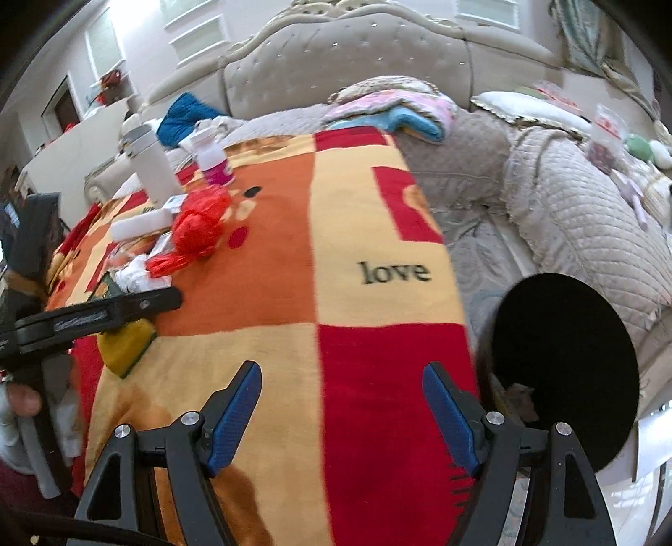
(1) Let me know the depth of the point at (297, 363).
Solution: The camera is 0.163 m from the point at (297, 363).
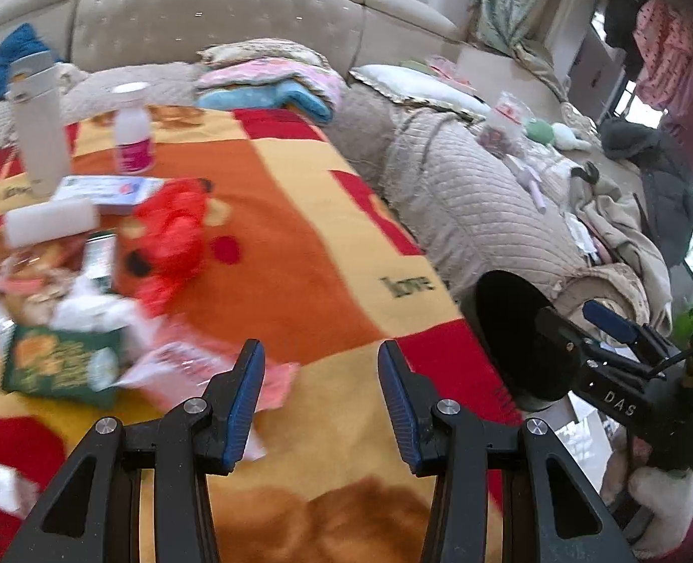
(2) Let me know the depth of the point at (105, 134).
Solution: The camera is 0.317 m from the point at (105, 134).
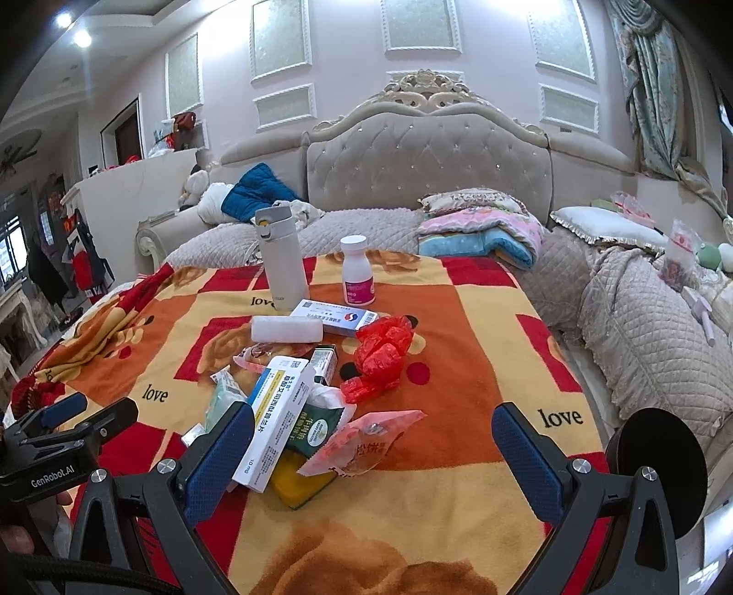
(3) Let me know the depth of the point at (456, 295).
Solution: The camera is 0.456 m from the point at (456, 295).
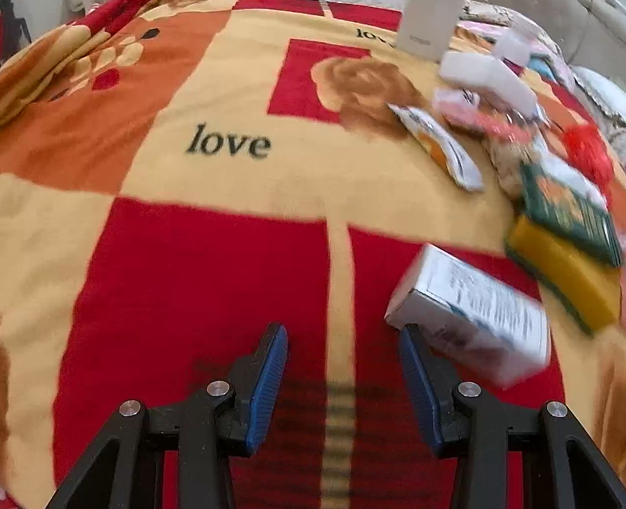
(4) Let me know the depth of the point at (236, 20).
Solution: The camera is 0.290 m from the point at (236, 20).
